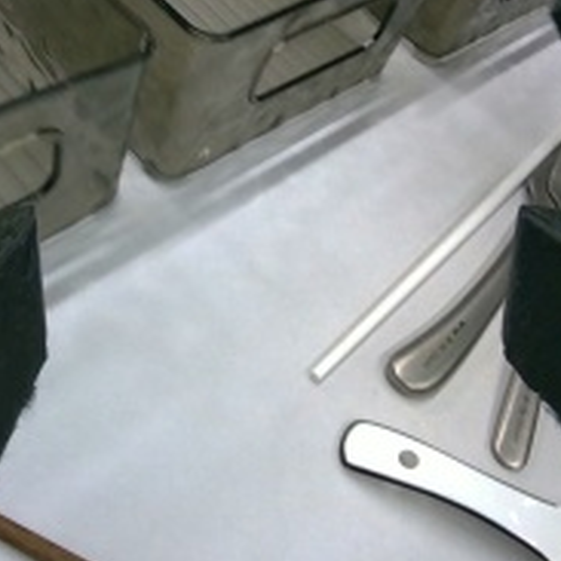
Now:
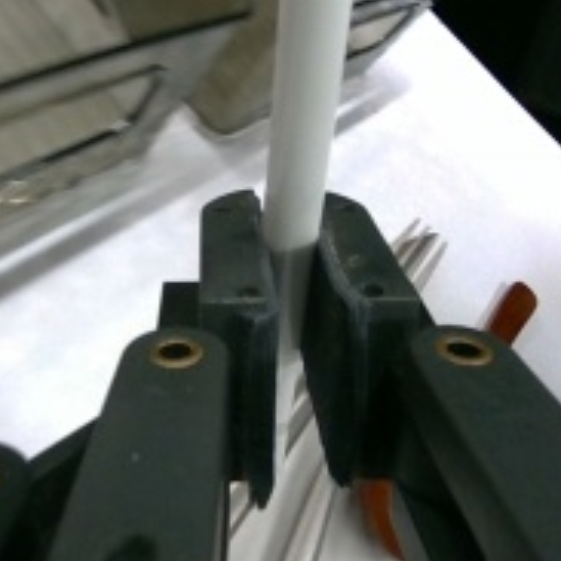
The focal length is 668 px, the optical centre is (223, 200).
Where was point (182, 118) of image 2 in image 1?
[401, 48]
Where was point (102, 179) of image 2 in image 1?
[350, 94]
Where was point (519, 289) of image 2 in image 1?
out of view
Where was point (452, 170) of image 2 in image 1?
out of view
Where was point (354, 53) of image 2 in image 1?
out of view
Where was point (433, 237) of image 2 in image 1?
out of view
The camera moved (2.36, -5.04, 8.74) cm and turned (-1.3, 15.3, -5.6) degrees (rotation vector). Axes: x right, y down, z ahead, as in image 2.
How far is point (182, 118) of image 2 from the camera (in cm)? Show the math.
In image 1: (401, 48)
Lens distortion: small
With the camera's turn undone = (401, 48) rotated by (1.3, -15.3, 5.6) degrees = (233, 47)
Disparity in y = 47 - 118 = -71 px
Pixels from centre = 47 - 200 = -153 px
Depth = (focal length × move down - pixels from centre × move ahead) / disparity = (668 × (-5.04) - (-153) × 8.74) / (-71) = (-3366.72 - (-1337.22)) / (-71) = -2029.5 / (-71) = 28.6 cm
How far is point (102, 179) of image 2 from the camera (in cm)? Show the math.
In image 1: (350, 94)
Lens distortion: small
With the camera's turn undone = (350, 94) rotated by (1.3, -15.3, 5.6) degrees = (181, 84)
Disparity in y = 84 - 179 = -95 px
Pixels from centre = 84 - 200 = -116 px
Depth = (focal length × move down - pixels from centre × move ahead) / disparity = (668 × (-5.04) - (-116) × 8.74) / (-95) = (-3366.72 - (-1013.84)) / (-95) = -2352.88 / (-95) = 24.8 cm
